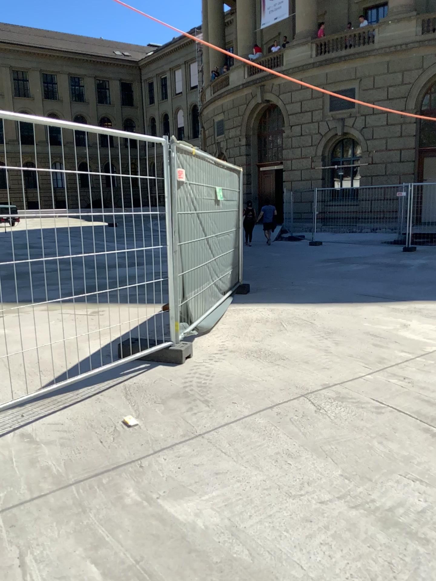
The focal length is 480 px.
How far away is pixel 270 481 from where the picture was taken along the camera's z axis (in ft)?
8.27

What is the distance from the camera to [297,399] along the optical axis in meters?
3.52

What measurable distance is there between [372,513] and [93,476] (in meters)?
1.43

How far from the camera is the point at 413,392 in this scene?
3645mm

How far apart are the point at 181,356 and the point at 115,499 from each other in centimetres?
215

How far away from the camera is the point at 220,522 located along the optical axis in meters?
2.21

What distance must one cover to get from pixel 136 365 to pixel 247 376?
3.27 feet

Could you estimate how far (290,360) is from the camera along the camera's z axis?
14.4 ft

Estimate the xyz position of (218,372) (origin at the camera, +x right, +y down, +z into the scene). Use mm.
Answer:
(-8, 712, 4117)

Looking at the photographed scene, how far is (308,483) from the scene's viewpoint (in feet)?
8.16

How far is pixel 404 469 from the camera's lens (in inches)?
102

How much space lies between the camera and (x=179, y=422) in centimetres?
321

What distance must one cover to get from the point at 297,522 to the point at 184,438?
99 cm

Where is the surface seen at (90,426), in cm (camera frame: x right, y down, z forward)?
(-84, 90, 315)

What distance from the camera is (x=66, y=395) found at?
145 inches

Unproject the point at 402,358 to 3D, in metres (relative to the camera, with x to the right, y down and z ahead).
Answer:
(1.67, 0.64, 4.40)

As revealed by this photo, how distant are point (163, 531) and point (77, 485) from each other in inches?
23.8
